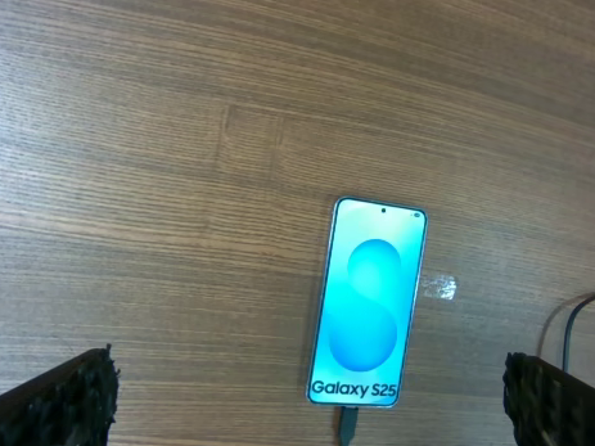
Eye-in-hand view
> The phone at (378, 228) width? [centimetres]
6.9 centimetres
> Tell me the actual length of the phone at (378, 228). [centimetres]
14.5 centimetres
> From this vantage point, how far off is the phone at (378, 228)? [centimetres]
29.4 centimetres
